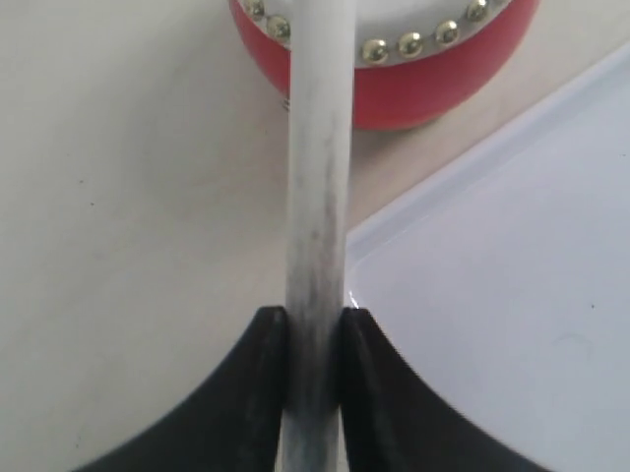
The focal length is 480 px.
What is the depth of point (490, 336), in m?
0.249
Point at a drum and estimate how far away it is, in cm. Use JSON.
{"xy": [427, 53], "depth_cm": 15.9}
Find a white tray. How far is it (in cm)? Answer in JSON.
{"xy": [490, 272], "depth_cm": 25.2}
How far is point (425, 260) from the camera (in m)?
0.259
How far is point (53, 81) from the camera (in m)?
0.321
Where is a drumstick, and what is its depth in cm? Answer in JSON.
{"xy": [322, 27], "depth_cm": 11.0}
